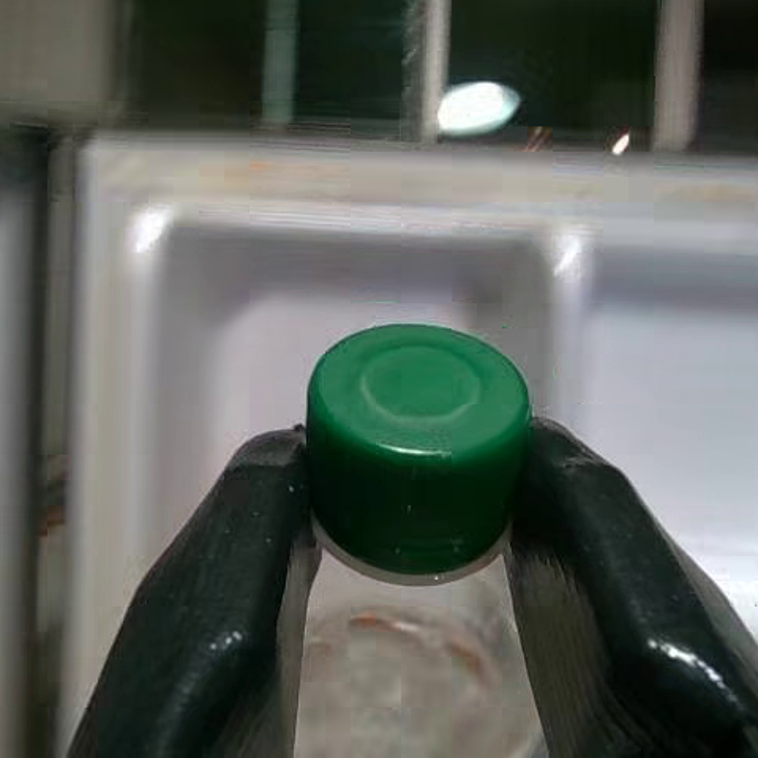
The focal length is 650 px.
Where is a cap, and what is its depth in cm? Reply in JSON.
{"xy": [417, 444], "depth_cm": 7.7}
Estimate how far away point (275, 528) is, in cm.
7.1
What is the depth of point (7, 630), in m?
0.293
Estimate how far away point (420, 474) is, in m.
0.076
